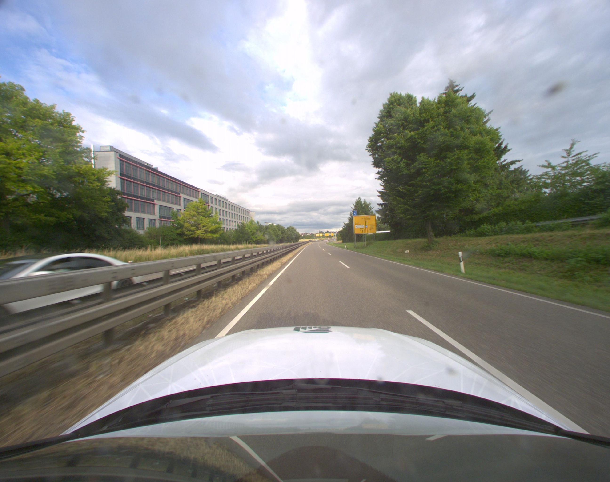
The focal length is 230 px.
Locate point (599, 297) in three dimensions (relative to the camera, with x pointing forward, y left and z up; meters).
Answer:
(5.82, -7.39, -1.45)

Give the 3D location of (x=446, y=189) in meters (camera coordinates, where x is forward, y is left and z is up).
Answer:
(15.74, -9.46, 3.41)

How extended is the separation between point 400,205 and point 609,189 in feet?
40.2

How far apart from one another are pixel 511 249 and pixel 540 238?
1.32 meters

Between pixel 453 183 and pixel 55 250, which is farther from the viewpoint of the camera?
pixel 55 250

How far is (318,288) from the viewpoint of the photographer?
287 inches

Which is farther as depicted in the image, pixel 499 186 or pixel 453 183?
pixel 499 186

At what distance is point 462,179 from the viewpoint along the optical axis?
52.4 ft

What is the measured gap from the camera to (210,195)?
79.2 metres

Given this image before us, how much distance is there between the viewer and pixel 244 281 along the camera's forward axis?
8.42 metres

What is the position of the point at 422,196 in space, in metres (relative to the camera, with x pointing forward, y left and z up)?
(17.35, -8.57, 3.25)

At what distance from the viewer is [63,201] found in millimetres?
20339

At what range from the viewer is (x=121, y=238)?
26.4 metres

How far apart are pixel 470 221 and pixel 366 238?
4196 centimetres

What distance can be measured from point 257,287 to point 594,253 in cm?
1229

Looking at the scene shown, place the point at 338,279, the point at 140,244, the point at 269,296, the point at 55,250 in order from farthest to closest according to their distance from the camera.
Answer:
the point at 140,244
the point at 55,250
the point at 338,279
the point at 269,296

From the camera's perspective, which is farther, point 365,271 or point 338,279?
point 365,271

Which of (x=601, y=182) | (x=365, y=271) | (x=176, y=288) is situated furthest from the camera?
(x=601, y=182)

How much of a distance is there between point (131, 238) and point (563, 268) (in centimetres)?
4293

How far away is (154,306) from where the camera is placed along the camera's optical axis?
3.65 meters

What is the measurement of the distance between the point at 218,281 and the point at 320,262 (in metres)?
10.2

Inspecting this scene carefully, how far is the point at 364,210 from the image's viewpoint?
72.4 metres

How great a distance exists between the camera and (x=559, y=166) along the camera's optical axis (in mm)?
16314
